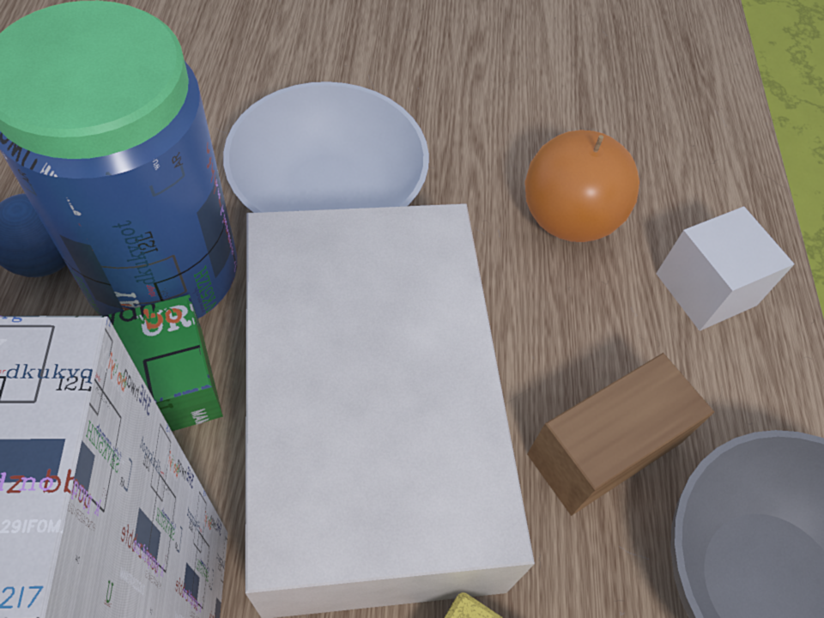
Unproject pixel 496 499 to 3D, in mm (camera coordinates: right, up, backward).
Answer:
(33, -73, -284)

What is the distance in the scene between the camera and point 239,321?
1.261 ft

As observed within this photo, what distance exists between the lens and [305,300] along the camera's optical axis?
32.4 centimetres

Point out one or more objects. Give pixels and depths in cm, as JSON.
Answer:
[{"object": "ball", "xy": [26, 240], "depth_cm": 35.7}, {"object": "box", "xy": [373, 415], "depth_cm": 29.8}]

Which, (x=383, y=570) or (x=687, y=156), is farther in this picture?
(x=687, y=156)

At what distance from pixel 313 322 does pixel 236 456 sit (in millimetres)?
80

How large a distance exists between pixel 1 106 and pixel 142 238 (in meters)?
0.072

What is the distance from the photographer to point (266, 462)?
0.285 m

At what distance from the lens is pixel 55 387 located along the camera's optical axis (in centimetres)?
15.5

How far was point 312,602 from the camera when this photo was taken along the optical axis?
0.292 metres

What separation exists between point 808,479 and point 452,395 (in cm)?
17.5

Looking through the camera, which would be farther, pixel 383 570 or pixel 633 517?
pixel 633 517

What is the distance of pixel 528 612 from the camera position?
320 millimetres

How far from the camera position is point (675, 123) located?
483 millimetres

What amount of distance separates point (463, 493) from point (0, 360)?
177 mm

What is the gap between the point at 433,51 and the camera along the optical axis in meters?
0.503

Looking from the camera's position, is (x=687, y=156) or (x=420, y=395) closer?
(x=420, y=395)

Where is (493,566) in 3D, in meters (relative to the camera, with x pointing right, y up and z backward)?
(0.030, -0.095, -0.271)
